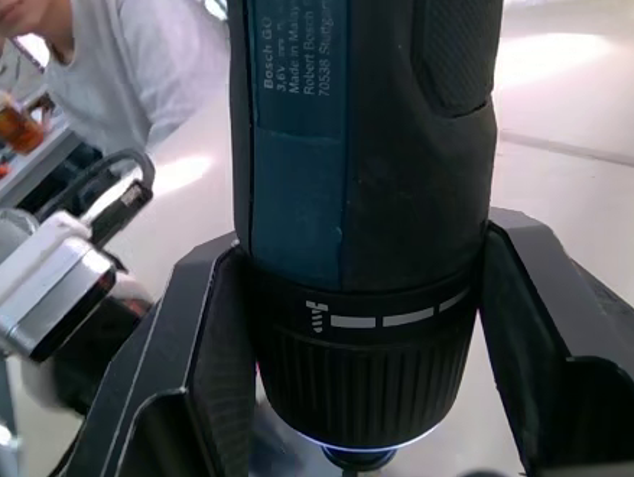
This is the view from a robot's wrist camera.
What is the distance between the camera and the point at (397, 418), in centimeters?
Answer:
9.3 centimeters
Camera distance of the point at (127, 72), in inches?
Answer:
35.4 inches
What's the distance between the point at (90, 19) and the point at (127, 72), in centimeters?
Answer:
10.8 centimeters
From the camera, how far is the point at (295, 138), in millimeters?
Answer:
70 millimeters
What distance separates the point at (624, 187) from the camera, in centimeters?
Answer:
29.1 centimeters
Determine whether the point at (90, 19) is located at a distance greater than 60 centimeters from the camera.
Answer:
yes
